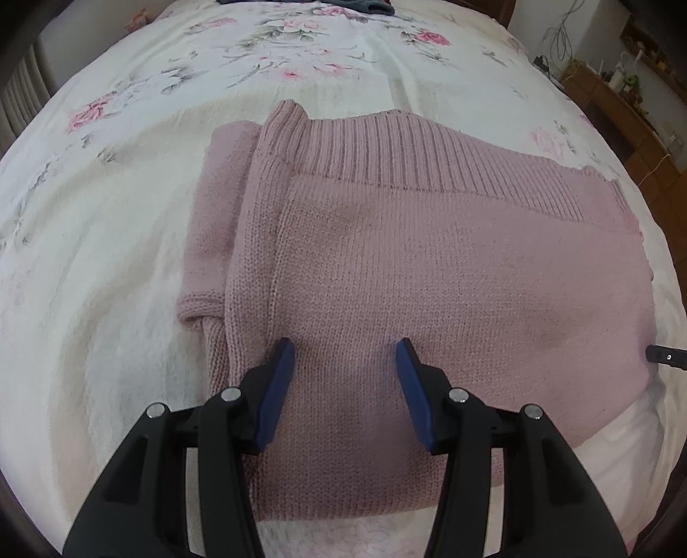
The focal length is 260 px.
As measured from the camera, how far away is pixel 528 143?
0.243m

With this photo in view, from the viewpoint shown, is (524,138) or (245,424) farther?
(524,138)

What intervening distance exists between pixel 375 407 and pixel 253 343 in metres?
0.059

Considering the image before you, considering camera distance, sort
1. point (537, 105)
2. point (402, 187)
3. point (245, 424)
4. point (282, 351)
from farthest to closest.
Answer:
point (537, 105) → point (402, 187) → point (282, 351) → point (245, 424)

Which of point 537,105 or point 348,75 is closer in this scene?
point 348,75

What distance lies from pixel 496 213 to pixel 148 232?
0.224 metres

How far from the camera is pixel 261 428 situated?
6.6 centimetres

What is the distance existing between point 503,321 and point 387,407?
0.079 metres

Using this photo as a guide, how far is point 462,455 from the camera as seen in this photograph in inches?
2.03

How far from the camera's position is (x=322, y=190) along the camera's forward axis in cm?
14.4

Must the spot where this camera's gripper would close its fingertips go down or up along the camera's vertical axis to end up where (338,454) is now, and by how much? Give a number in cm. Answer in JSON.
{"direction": "down", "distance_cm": 3.8}

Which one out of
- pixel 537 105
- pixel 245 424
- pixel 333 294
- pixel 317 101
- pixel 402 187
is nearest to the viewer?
pixel 245 424

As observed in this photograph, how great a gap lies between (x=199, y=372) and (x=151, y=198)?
0.122m

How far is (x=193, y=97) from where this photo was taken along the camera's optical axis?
0.622 feet

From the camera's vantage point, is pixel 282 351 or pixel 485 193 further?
pixel 485 193

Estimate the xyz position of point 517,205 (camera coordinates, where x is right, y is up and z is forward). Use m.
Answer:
(0.128, 0.057, 0.159)

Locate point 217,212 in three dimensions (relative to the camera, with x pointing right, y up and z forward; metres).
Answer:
(-0.074, 0.041, 0.136)

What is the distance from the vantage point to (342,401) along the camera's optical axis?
4.11 inches

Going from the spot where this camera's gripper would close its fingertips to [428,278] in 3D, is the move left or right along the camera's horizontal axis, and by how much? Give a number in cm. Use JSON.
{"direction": "right", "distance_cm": 4.3}

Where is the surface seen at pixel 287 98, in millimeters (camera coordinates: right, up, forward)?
(-56, 178, 207)

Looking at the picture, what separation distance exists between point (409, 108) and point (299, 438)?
0.296 meters

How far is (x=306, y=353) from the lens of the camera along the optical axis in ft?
0.364

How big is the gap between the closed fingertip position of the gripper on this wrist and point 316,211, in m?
0.074

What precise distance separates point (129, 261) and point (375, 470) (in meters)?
0.167

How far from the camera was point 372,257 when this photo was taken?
0.437 ft

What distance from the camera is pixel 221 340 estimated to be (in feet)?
0.339

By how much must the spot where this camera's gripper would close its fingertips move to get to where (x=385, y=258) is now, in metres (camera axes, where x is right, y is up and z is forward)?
(0.021, 0.047, 0.003)
